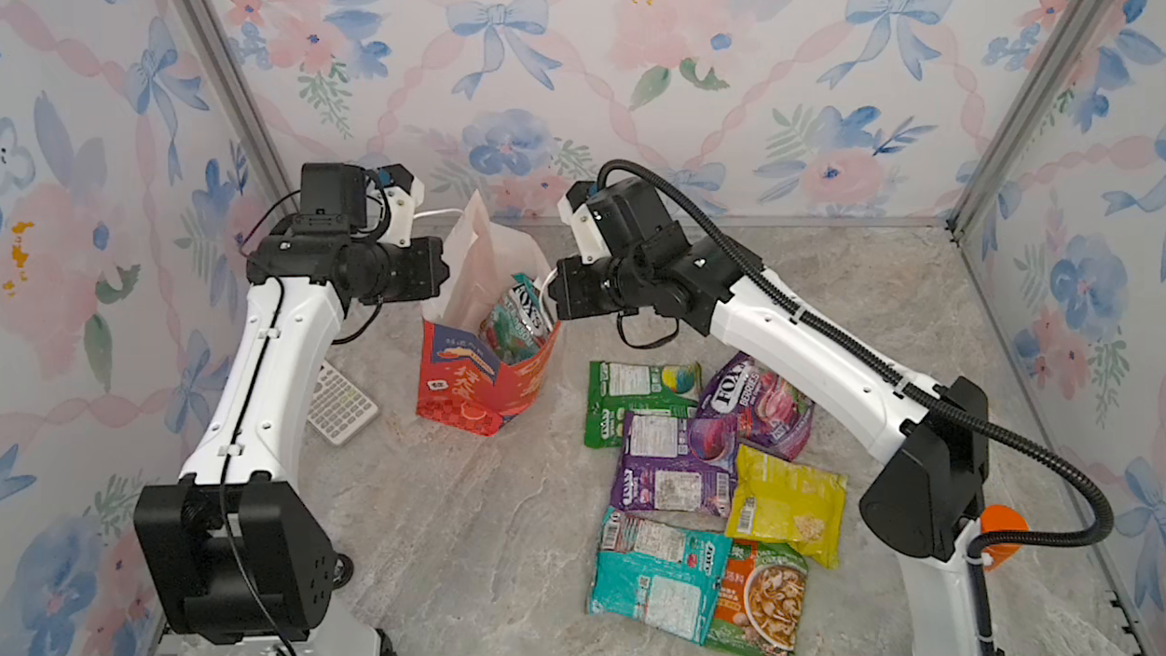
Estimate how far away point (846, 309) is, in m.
1.116
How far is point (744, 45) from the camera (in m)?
1.014
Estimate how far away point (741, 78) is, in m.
1.056
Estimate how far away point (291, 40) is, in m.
0.997
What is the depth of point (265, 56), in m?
1.021
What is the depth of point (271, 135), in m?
1.127
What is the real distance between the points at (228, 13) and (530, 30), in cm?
41.6
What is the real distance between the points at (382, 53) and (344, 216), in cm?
48.2
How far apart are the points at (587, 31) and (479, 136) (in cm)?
25.3
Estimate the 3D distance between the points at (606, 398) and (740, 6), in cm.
58.3
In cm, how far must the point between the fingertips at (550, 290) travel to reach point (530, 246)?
6.1
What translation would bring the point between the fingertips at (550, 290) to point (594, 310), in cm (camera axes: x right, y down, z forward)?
5.2, 2.3, -8.9
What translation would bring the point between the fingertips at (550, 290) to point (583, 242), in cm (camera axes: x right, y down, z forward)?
4.0, -5.1, -8.7
